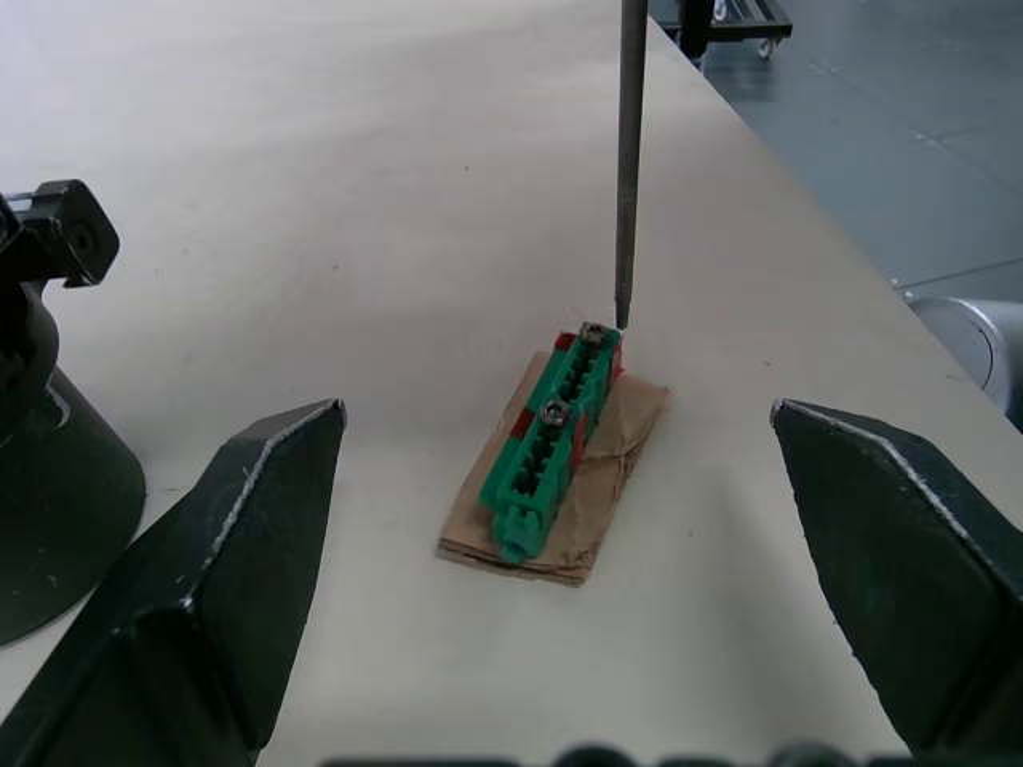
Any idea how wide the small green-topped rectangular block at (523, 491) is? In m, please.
about 0.013 m
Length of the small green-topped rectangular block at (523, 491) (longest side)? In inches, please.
about 1.8 in
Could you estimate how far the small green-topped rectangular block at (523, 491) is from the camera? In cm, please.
about 10.8 cm
